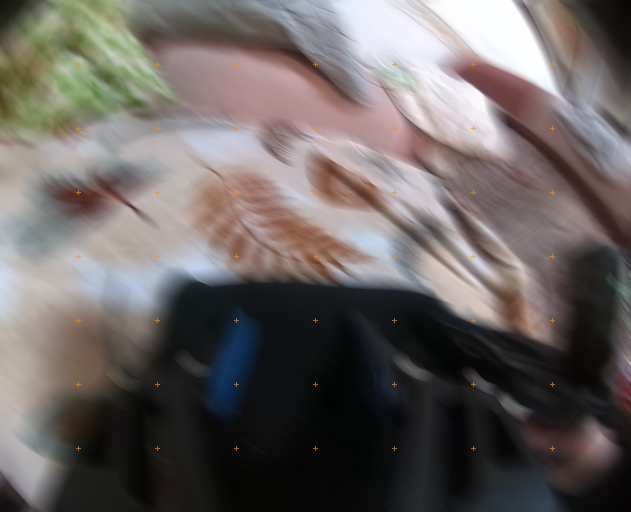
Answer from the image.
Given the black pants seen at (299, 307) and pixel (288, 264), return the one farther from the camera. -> Pixel (288, 264).
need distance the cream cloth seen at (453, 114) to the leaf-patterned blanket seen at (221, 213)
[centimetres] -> 63.1 cm.
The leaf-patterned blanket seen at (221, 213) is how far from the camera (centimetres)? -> 19.1 cm.
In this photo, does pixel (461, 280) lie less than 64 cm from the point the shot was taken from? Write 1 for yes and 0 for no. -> 1
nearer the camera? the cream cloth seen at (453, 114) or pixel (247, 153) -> Pixel (247, 153).
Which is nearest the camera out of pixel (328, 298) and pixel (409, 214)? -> Pixel (328, 298).
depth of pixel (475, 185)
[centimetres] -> 46.9 cm.
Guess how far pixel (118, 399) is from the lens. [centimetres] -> 5.1 cm.
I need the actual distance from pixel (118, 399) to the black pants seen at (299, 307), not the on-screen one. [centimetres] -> 10.3 cm.
